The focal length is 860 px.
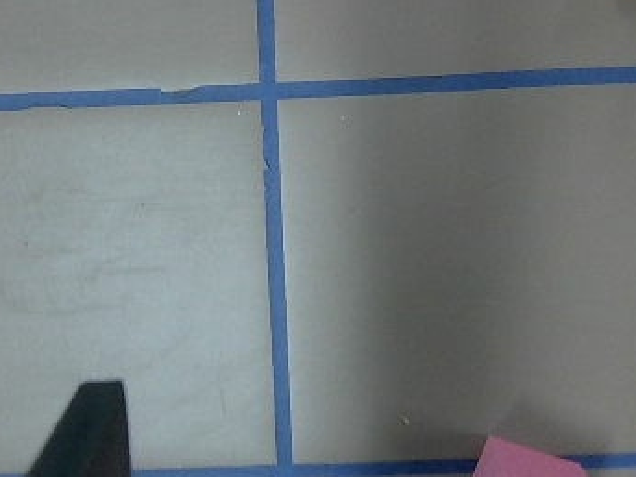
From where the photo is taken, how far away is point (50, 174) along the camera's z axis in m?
0.48

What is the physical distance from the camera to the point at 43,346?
1.620ft

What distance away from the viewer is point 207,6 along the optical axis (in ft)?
1.50

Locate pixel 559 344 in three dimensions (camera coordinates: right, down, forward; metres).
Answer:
(0.137, 0.060, 0.489)

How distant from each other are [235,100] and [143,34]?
0.06m

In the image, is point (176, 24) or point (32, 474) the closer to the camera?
point (32, 474)

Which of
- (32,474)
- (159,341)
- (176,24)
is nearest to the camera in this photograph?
(32,474)

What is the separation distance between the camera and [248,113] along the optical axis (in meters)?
0.47

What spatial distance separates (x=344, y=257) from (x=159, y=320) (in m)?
0.11

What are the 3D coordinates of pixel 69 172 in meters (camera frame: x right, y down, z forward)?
(-0.139, -0.037, 0.476)

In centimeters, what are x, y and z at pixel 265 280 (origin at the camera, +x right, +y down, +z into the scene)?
(-3.0, 2.3, 48.5)

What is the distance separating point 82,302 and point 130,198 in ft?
0.22

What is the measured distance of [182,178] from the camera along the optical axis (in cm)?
47.6

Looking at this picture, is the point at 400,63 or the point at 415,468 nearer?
the point at 400,63

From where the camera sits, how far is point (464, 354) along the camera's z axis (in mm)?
490

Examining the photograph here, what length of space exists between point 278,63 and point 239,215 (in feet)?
0.29

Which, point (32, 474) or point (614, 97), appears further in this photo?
point (614, 97)

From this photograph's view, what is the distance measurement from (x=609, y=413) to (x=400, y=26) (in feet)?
0.82

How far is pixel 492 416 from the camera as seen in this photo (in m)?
0.50

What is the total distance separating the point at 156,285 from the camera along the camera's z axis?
0.49 metres

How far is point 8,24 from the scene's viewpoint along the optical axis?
461mm

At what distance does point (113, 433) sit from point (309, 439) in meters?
0.38

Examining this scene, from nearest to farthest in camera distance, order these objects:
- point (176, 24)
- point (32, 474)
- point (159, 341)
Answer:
point (32, 474)
point (176, 24)
point (159, 341)
